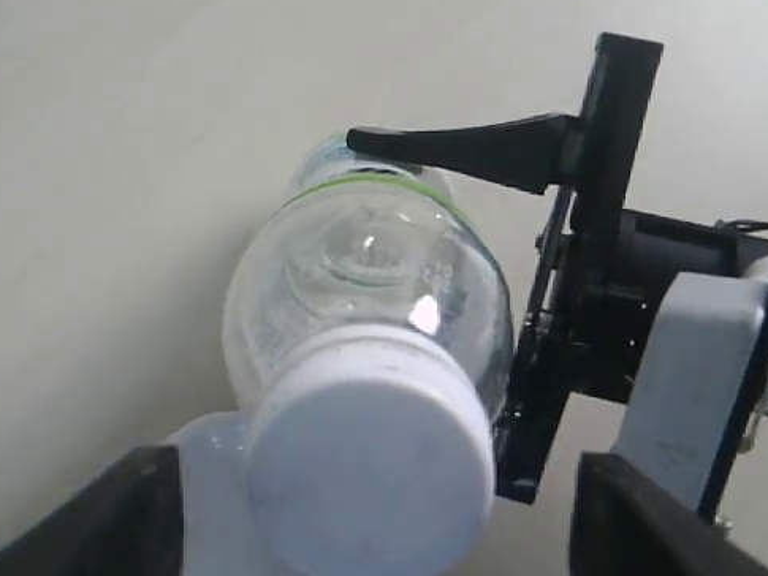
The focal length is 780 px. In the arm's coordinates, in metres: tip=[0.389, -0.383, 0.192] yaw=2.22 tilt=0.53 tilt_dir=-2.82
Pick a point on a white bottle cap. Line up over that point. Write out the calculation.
White bottle cap: at (374, 478)
Where the gripper would land: (389, 508)
Gap right in the image: about -0.004 m
Gap up in the image: about 0.005 m
Image right, in the arm's axes = (cos(yaw), sin(yaw)) = (cos(2.22), sin(2.22)) = (-0.605, 0.797)
Image up, in the arm's axes = (-sin(yaw), cos(yaw)) = (-0.797, -0.605)
Move = gap right * image right + gap up * image up = -0.004 * (-0.605, 0.797) + 0.005 * (-0.797, -0.605) = (-0.002, -0.006) m
New position = tip + move = (0.389, -0.383) + (-0.002, -0.006) = (0.387, -0.389) m
Distance to move = sqrt((-0.002)^2 + (-0.006)^2) = 0.006 m
Lined up already (within 0.02 m)? 0.006 < 0.02, so yes
